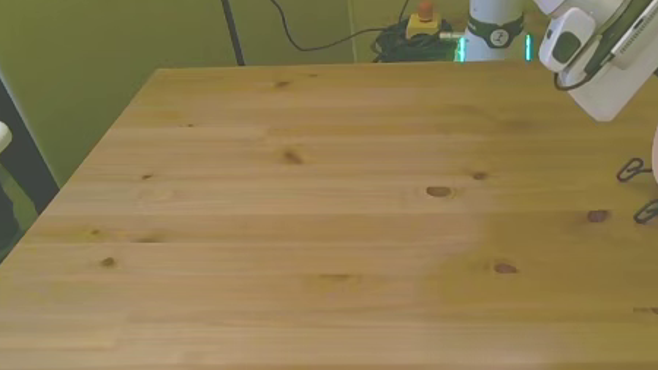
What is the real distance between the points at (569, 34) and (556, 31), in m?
0.020
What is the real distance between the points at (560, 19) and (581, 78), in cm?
6.7
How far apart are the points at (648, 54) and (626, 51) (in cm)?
2.2
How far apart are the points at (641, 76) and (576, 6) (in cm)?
10.7
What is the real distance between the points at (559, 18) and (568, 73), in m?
0.058
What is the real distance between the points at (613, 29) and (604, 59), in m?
0.034
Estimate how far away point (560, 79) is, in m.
0.613
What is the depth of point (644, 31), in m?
0.590
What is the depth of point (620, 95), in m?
0.608
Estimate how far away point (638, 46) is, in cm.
59.4
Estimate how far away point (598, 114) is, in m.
0.614
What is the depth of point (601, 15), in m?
0.567
